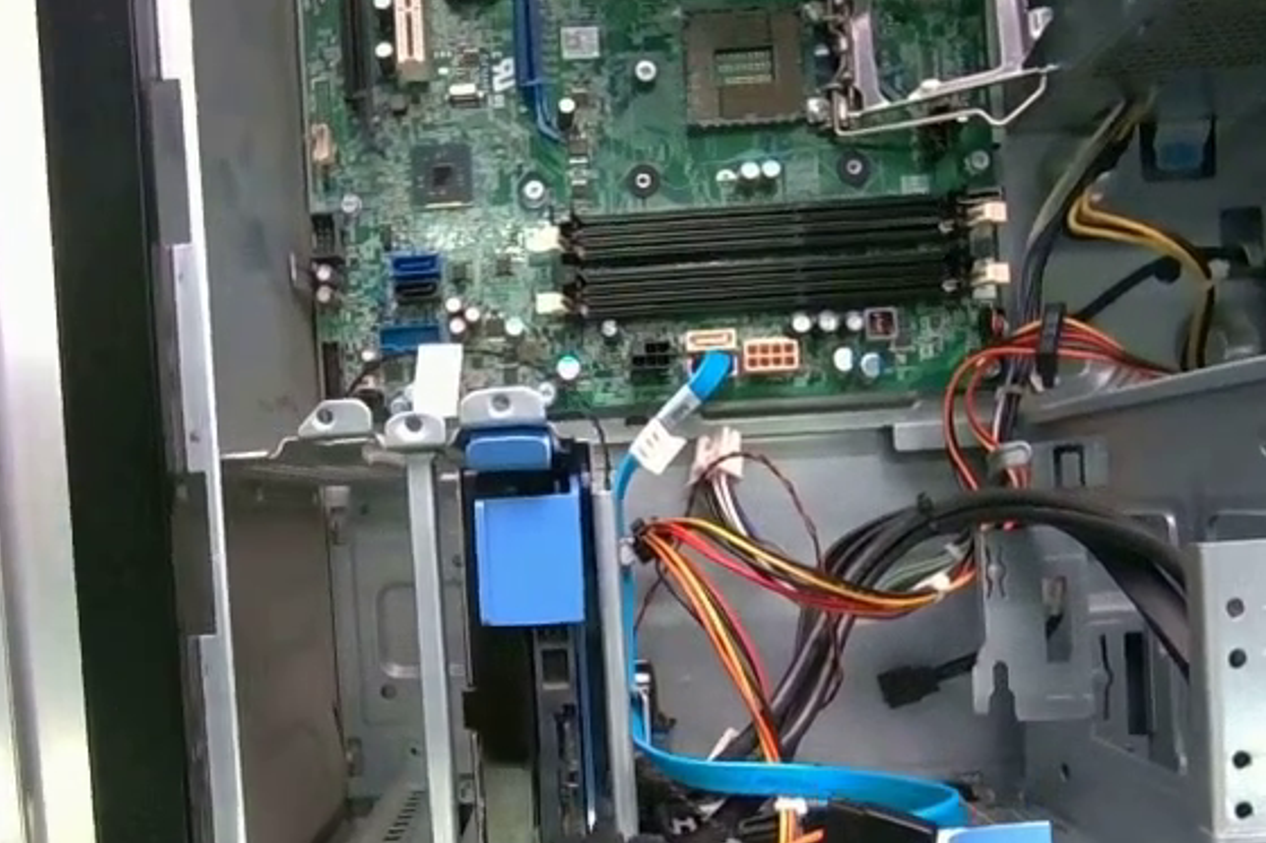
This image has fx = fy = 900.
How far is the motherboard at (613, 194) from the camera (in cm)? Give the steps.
Actual size ~ 24.2 cm
Edges: (310, 194), (993, 194)
Size in the image = 993 - 310 = 683 px
Depth = focal length * actual size / size in the image = 900 * 24.2 / 683 = 31.9 cm
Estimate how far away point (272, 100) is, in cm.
29.7
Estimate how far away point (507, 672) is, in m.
0.19
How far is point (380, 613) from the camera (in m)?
0.34
